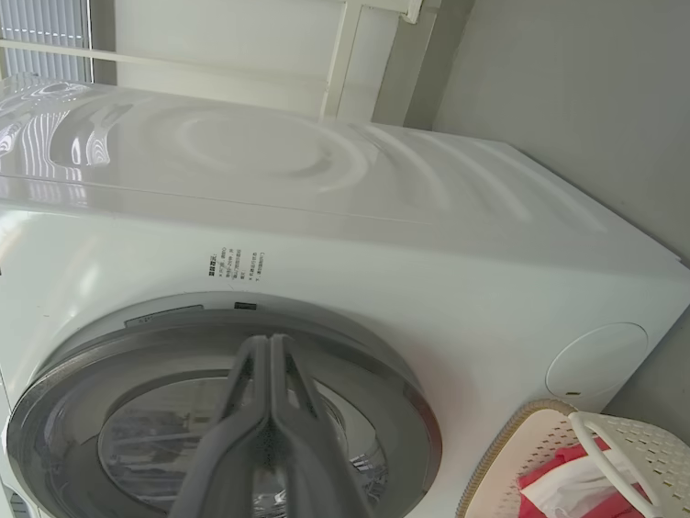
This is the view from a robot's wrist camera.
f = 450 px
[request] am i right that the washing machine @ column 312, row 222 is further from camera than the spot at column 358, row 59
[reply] no
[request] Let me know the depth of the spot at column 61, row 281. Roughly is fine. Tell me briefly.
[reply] Maybe 37 cm.
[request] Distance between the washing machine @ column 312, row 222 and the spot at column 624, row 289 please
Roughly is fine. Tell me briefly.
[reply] Looks like 31 cm.
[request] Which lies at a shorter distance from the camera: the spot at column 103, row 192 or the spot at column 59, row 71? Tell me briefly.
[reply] The spot at column 103, row 192 is nearer the lens.
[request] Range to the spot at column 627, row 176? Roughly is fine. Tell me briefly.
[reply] About 66 cm from the camera.
